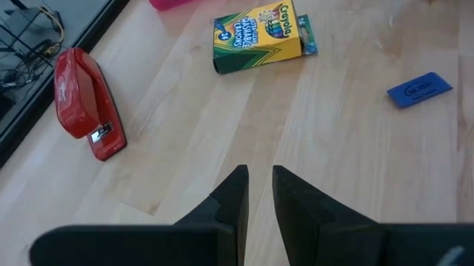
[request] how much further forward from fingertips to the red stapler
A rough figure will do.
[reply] approximately 0.14m
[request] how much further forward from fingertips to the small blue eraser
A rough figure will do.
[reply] approximately 0.12m
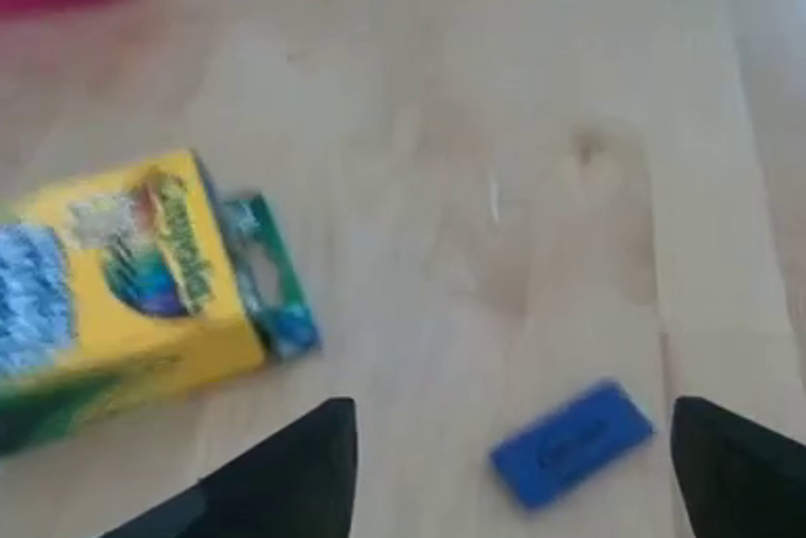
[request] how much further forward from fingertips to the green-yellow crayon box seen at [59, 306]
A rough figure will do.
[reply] approximately 0.08m
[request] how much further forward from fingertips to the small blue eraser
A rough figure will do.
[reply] approximately 0.08m
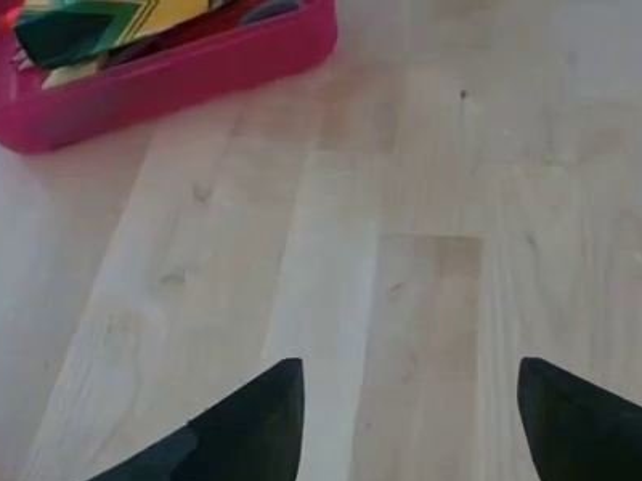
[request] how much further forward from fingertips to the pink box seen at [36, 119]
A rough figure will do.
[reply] approximately 0.20m
